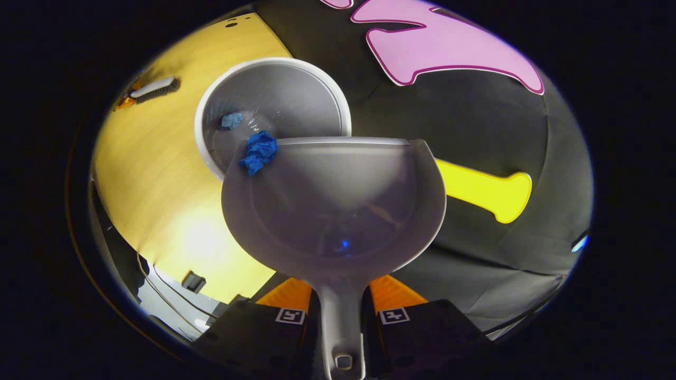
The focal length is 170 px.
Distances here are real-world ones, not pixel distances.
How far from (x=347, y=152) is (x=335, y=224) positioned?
0.283ft

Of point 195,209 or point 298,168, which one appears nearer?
point 298,168

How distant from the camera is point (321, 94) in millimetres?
242

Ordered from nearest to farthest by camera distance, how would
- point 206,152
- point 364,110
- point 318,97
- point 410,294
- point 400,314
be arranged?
point 400,314 → point 410,294 → point 206,152 → point 318,97 → point 364,110

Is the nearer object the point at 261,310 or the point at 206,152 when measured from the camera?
the point at 261,310

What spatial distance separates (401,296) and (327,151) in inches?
6.47

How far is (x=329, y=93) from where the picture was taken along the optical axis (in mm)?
234

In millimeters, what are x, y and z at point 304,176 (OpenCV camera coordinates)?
(-36, -21, 174)

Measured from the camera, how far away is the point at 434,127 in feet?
0.795

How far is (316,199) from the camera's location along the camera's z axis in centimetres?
17.0

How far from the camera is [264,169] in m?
0.172

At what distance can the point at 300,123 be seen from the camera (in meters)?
0.308

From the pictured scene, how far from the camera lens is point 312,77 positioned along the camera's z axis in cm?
20.5

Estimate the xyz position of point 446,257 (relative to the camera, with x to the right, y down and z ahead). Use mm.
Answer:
(368, 245, 456)

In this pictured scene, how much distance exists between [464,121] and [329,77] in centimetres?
22.9

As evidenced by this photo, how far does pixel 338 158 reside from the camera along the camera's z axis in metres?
0.175

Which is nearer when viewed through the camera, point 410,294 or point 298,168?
point 410,294

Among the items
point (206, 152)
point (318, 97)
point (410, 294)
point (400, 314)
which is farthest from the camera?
point (318, 97)

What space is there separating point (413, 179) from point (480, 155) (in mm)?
171

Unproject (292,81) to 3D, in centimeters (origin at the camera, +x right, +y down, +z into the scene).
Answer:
(-8.0, -21.8, 21.9)

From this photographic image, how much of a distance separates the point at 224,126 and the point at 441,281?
2.670 feet

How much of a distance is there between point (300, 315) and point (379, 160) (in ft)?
0.560

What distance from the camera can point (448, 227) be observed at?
1.287 feet
